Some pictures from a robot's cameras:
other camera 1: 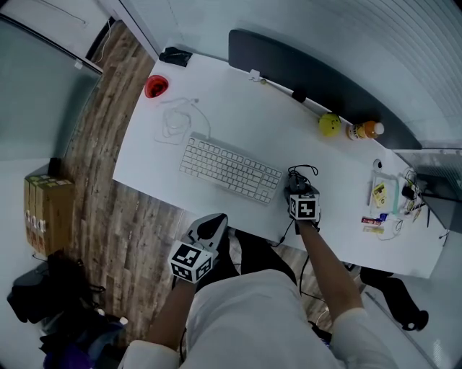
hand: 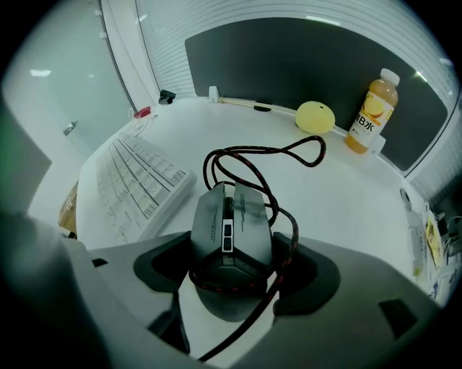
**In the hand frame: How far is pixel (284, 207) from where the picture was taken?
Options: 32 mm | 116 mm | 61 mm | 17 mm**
116 mm

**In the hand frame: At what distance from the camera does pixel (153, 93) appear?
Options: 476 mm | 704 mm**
476 mm

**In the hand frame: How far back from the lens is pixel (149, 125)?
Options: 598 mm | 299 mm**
299 mm

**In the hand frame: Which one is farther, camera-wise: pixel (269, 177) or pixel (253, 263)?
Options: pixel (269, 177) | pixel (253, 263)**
pixel (269, 177)

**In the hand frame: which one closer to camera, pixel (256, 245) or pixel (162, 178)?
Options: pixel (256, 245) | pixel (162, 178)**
pixel (256, 245)

